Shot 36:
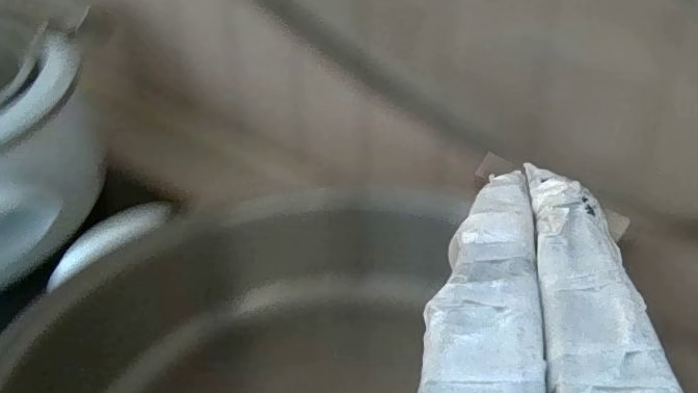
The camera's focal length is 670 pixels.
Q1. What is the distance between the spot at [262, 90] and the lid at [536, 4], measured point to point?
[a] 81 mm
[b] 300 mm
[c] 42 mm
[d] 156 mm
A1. b

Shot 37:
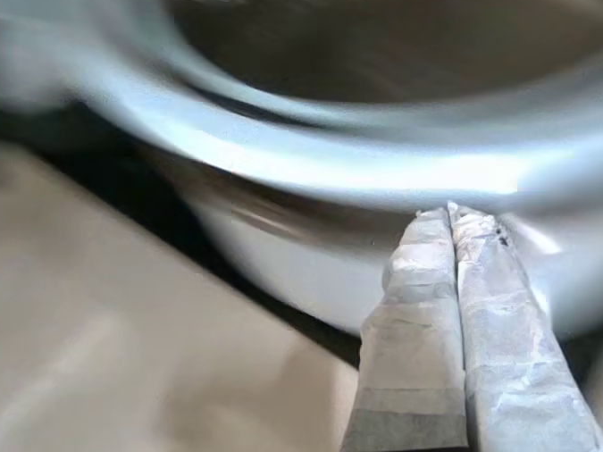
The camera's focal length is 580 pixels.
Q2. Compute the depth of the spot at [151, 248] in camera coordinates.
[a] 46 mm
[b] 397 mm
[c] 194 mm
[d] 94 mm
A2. b

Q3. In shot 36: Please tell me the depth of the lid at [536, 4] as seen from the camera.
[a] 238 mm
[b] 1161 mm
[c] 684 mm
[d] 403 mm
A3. d

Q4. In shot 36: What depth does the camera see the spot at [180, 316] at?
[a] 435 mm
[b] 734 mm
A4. a

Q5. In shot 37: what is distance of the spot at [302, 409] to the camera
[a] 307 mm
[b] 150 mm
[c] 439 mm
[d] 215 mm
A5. a

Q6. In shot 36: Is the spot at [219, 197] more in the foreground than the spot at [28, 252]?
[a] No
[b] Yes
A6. a

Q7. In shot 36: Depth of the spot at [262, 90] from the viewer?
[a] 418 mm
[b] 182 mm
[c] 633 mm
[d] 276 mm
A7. c

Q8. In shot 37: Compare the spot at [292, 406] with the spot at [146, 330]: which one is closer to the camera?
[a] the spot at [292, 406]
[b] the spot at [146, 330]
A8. a

